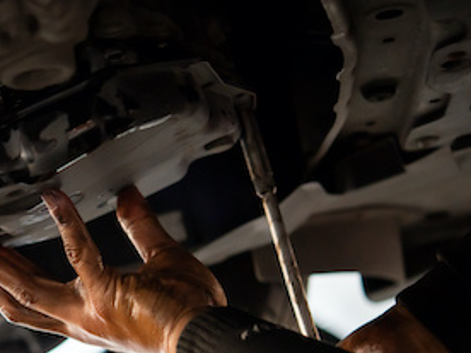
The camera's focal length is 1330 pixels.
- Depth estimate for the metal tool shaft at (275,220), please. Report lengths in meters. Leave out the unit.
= 1.08
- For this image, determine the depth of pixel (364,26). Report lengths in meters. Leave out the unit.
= 0.96
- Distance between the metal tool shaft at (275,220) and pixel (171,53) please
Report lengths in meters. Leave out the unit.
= 0.19
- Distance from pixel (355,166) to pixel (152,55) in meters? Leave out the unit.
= 0.29
